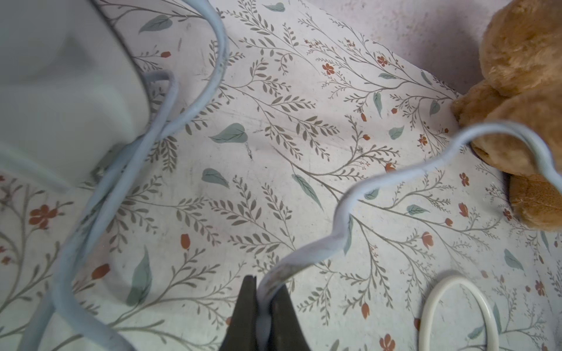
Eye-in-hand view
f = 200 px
distance camera point [152, 184]
Measure in metres.
=> 0.139 m
distance camera point [184, 196]
Measure in metres.
=> 0.142 m
distance camera point [367, 58]
Measure in metres.
=> 0.241 m
